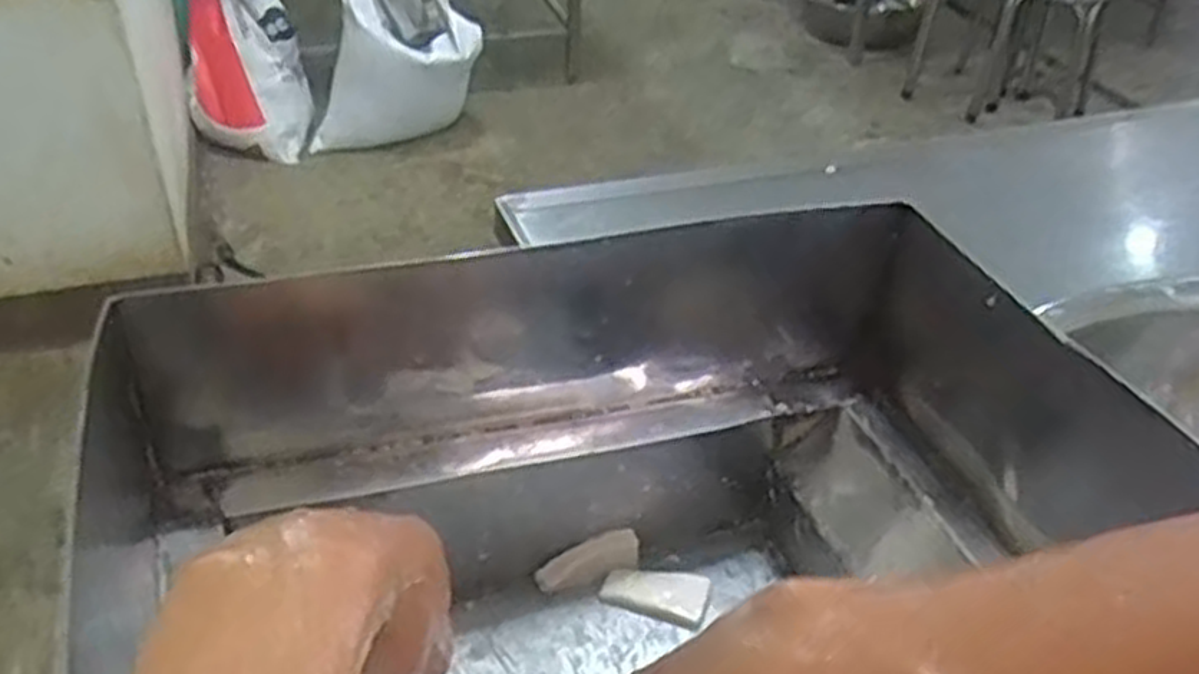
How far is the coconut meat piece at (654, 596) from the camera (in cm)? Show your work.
Endpoints: (607, 575), (708, 607)
Real span ≈ 5.2 cm
Span in the image = √((708 − 607)² + (607 − 575)²) = 106 px
Focal length ≈ 1050 px
Depth = focal length × real span / span in the image = 1050 × 5.2 / 106 = 51.5 cm
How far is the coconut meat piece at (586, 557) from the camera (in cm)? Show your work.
Endpoints: (534, 581), (639, 543)
Real span ≈ 5.5 cm
Span in the image = √((639 − 534)² + (581 − 543)²) = 112 px
Depth = focal length × real span / span in the image = 1050 × 5.5 / 112 = 51.6 cm
